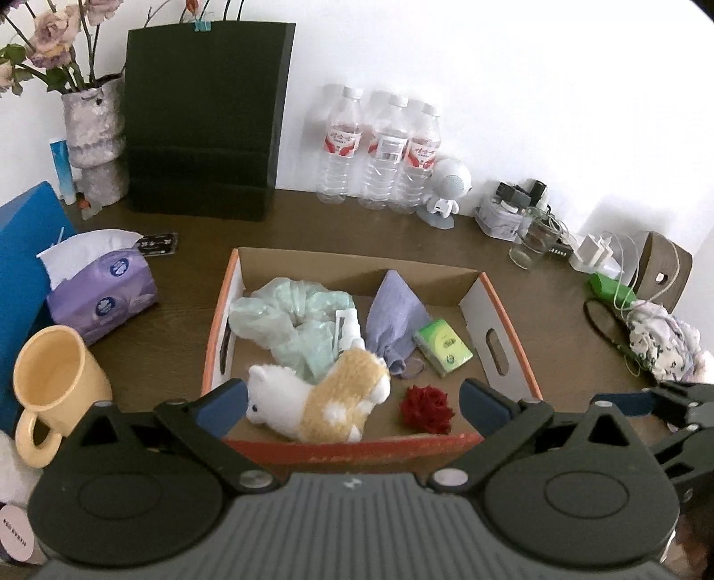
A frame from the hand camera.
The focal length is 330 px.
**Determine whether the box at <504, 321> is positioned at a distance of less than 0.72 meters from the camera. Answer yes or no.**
Yes

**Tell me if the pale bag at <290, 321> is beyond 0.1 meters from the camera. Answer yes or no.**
Yes

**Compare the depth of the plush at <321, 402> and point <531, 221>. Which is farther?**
Point <531, 221>

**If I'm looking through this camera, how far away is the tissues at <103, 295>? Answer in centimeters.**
~30 centimeters

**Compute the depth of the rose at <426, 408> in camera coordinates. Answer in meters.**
~0.33 meters

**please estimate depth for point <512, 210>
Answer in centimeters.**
~65 centimeters

